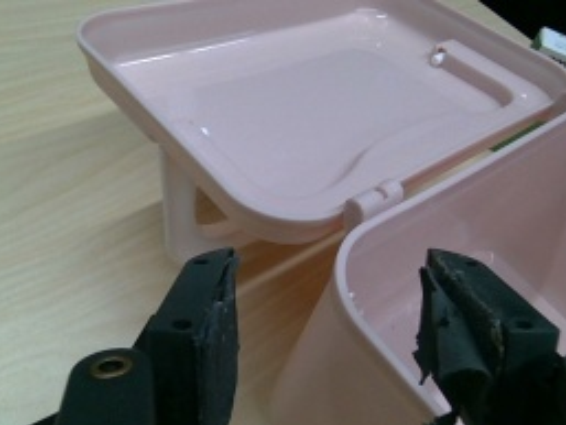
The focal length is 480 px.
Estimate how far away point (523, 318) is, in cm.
7.6
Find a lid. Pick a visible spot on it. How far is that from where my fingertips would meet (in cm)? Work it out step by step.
Where the fingertips would meet: at (331, 296), depth ≈ 11.4 cm
Lid: at (309, 102), depth ≈ 24.1 cm
Ahead = object depth - fingertip depth = 24.1 - 11.4 = 12.7 cm
Right of the fingertips ≈ 0.0 cm
Down from the fingertips ≈ -8.9 cm
Total distance = √(ahead² + right² + down²) = √(12.7² + 0.0² + (-8.9)²) = 15.5 cm
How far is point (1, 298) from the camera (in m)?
0.238
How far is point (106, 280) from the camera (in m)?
0.257
